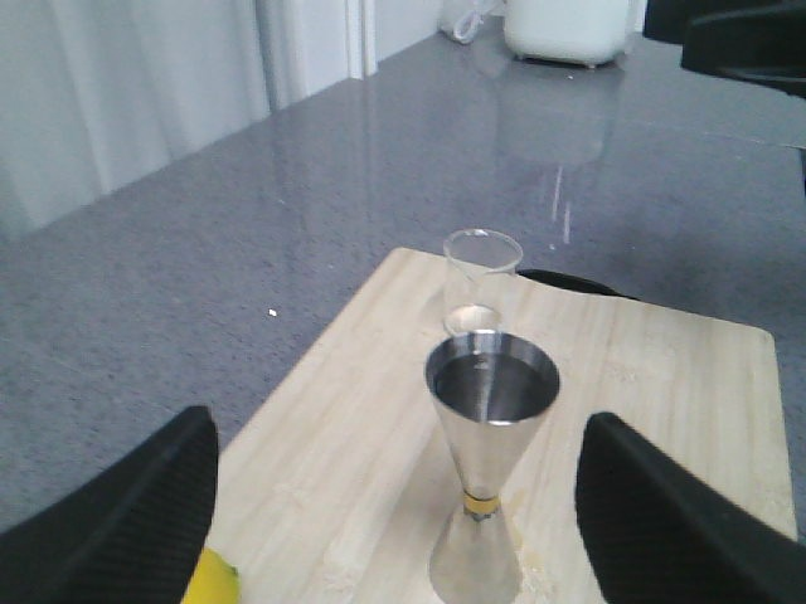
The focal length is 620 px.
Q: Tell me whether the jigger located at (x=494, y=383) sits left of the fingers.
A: No
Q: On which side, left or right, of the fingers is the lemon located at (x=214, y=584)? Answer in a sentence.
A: Relative to my fingers, the lemon located at (x=214, y=584) is on my left.
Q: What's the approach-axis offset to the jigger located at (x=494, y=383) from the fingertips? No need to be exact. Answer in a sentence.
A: Looking down the gripper's axis, the fingertips are behind the jigger located at (x=494, y=383) by 4 in.
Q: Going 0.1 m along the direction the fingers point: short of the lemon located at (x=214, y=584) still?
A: No
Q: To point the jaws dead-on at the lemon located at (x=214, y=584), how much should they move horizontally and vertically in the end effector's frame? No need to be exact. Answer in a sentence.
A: The alignment correction needed for the lemon located at (x=214, y=584) in the gripper's frame is 3 in left and 5 in down.
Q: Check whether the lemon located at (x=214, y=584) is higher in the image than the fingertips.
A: No.
